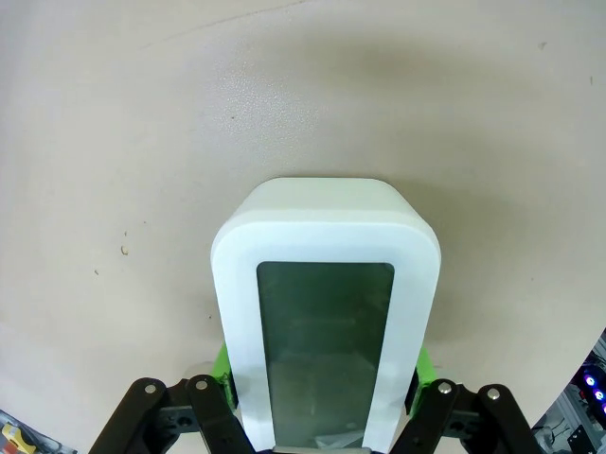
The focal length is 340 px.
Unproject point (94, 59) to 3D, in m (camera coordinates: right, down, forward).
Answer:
(-0.093, -0.077, 0.117)

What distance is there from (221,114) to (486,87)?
0.351ft

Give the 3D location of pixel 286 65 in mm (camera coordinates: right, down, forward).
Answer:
(-7, -63, 118)

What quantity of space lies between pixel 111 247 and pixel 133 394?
3.59 inches

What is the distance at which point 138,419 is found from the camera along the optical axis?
7.9cm

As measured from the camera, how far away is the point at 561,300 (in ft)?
0.51

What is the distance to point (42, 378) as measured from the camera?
0.711ft

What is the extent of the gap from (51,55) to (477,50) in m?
0.19

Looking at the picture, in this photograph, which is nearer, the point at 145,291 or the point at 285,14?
the point at 285,14

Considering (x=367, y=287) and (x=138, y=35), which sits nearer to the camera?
(x=367, y=287)

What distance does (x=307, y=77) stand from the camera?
119 millimetres

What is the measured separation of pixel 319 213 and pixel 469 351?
0.460 ft

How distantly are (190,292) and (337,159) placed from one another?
96mm

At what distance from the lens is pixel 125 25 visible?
111 millimetres

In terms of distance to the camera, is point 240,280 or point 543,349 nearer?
point 240,280

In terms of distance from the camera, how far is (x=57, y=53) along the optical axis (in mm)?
115

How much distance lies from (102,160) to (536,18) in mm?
202

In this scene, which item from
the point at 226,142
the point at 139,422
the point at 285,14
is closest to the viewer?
the point at 139,422

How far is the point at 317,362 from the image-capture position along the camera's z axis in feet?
0.34

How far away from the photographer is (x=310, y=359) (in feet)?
0.34

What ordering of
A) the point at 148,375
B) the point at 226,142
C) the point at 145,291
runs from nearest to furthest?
1. the point at 226,142
2. the point at 145,291
3. the point at 148,375

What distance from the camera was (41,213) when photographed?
0.15 meters

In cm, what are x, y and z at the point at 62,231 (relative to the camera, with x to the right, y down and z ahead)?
(-13.0, -0.1, 15.3)
